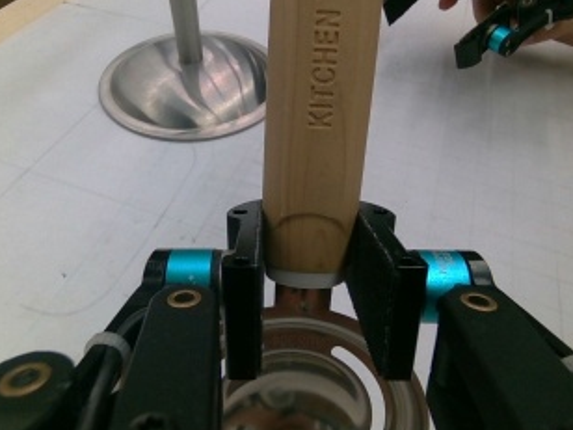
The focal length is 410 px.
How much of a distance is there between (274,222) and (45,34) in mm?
369

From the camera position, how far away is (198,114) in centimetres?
29.1

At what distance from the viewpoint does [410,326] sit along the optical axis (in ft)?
0.262

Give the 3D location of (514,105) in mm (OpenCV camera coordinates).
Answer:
(183, -88, 332)

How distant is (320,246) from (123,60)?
0.298 metres

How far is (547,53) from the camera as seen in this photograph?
1.276 feet

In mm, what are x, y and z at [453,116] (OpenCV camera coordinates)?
(128, -76, 318)

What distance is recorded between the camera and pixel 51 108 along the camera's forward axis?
0.291m

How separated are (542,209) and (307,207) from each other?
228 millimetres

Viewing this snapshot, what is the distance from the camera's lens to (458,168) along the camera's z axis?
0.923ft

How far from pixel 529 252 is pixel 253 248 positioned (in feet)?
0.714

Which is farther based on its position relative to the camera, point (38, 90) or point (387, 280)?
point (38, 90)

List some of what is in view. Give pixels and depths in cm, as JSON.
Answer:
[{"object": "wooden handle", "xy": [320, 112], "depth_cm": 9.1}]

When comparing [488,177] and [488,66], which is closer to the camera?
[488,177]

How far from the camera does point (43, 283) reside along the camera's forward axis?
0.204 m

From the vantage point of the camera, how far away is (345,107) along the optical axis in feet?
0.299

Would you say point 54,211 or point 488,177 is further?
point 488,177

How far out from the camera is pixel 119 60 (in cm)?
32.9
